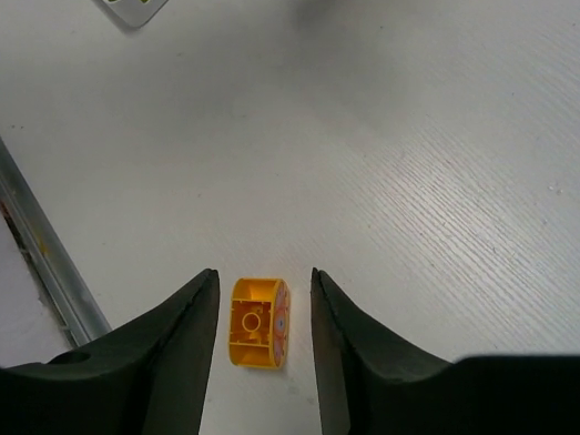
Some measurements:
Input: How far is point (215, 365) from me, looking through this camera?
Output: 33.8 cm
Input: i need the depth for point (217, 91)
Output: 39.6 cm
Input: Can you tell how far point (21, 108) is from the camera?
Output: 46.4 cm
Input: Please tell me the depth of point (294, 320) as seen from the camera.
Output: 32.9 cm
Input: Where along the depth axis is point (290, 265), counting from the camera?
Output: 34.0 cm
